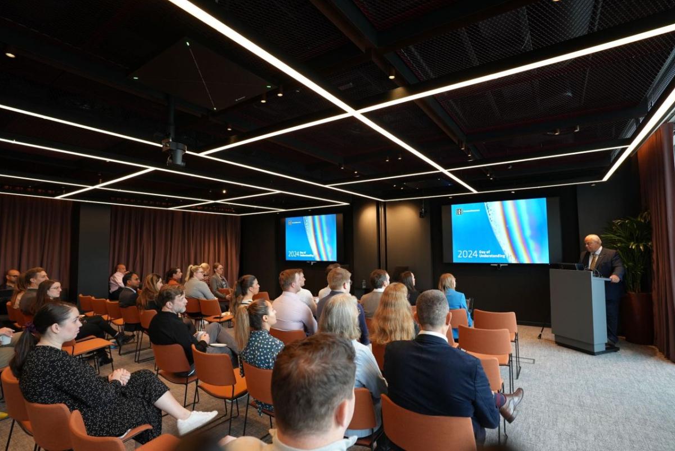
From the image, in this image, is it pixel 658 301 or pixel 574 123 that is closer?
pixel 574 123

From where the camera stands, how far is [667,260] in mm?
4900

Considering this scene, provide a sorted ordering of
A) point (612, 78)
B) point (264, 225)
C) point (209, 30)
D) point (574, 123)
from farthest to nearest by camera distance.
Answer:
point (264, 225) → point (574, 123) → point (612, 78) → point (209, 30)

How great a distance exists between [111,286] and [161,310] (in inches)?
207

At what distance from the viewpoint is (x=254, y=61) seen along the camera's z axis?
9.83 ft

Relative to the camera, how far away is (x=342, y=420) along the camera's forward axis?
1060mm

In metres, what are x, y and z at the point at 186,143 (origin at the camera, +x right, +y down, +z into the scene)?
(-1.98, -1.08, 4.74)

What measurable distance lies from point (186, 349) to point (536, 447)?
3094 mm

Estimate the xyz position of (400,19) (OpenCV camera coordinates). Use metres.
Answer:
(0.42, -1.38, 2.42)

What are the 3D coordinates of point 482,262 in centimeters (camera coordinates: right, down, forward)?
(326, 83, 811)

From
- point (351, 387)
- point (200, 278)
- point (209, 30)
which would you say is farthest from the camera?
point (200, 278)

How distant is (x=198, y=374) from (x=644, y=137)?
5.26m

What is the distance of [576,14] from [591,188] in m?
5.64

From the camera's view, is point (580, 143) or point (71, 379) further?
point (580, 143)

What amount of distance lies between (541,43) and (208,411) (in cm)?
435

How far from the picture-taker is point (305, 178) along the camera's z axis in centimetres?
650

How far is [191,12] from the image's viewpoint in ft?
6.14

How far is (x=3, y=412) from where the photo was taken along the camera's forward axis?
11.8ft

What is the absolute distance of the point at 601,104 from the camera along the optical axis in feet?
13.0

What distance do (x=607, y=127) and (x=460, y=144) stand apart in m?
1.90

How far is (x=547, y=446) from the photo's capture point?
2.85 m

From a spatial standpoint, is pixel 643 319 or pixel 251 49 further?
pixel 643 319

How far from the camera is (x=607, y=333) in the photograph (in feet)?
18.2
